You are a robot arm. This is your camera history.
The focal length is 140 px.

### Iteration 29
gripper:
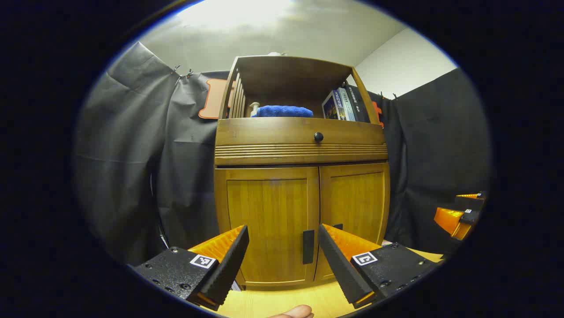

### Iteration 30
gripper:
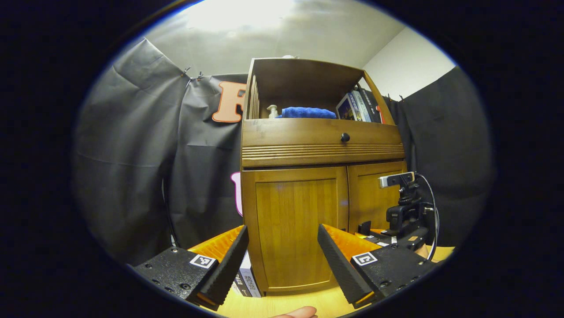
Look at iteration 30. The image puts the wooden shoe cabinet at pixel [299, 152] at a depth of 0.339 m.
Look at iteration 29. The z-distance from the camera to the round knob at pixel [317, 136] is 0.346 m.
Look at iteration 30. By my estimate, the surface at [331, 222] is 0.319 m from the camera.
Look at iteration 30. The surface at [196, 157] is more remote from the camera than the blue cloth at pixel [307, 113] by 0.174 m.
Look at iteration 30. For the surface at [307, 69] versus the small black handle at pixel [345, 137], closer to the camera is the small black handle at pixel [345, 137].
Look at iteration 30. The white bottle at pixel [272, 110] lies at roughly 0.581 m from the camera.
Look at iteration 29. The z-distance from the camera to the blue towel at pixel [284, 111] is 0.391 m.
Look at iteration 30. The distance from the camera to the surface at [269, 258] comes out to 0.291 m.
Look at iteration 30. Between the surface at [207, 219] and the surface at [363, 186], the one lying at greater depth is the surface at [207, 219].
